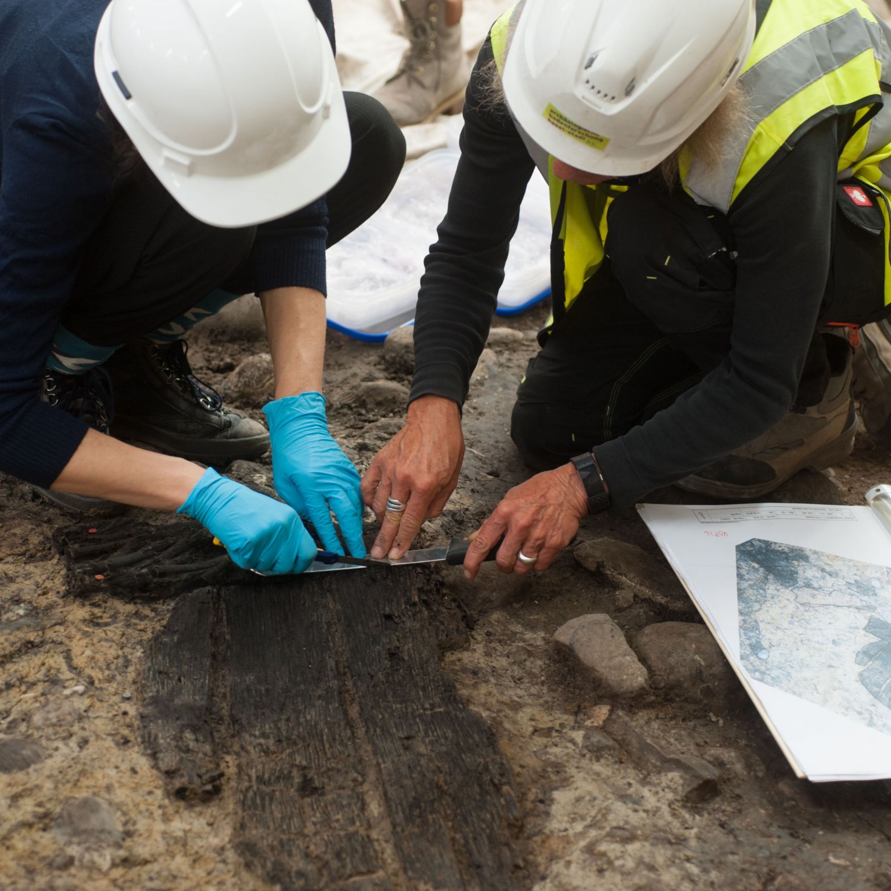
(1) Give the depth of point (x=520, y=251) relative to the camera. No need to be exact. Answer in a sentence.
Solution: In camera coordinates, point (x=520, y=251) has a depth of 1.9 m.
(2) What's the camera's distance to the burnt wooden plank seen at (x=183, y=698)? No need to be exact. Answer in a sentence.
Solution: Judging by eye, the burnt wooden plank seen at (x=183, y=698) is 1.1 m from the camera.
(3) Can you tell how far the white plastic box is from the camera? No need to be exact. Answer in a sentence.
Solution: Along the camera's viewing axis, the white plastic box is 1.9 m out.
(4) How much distance separates the camera from the hiking boot seen at (x=786, y=446)? No need to be exact. Answer in a sentence.
Solution: Along the camera's viewing axis, the hiking boot seen at (x=786, y=446) is 1.4 m out.
(5) What's the camera's distance to point (x=365, y=598)? No need to be exact. Answer in a sentence.
Solution: The estimated depth of point (x=365, y=598) from the camera is 1.2 m.
(6) please estimate depth for point (x=827, y=79)
No need to be exact. Answer in a sentence.
Solution: The range from the camera to point (x=827, y=79) is 1.1 m.
(7) How far from the camera would you say point (x=875, y=173) is? No need to be exact. Answer in a sentence.
Solution: The distance from the camera to point (x=875, y=173) is 1.2 m.
